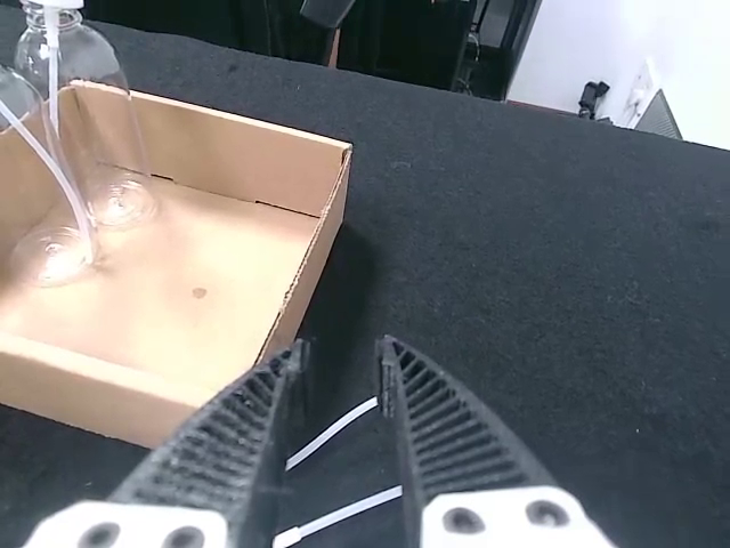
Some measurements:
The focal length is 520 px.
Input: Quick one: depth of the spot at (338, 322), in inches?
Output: 11.7
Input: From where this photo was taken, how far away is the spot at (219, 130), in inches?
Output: 12.3
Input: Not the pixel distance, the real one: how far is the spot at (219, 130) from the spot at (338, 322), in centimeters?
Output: 13.5
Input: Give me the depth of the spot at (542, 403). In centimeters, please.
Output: 27.4
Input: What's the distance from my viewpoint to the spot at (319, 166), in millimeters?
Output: 304
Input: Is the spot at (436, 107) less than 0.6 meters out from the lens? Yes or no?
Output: Yes.
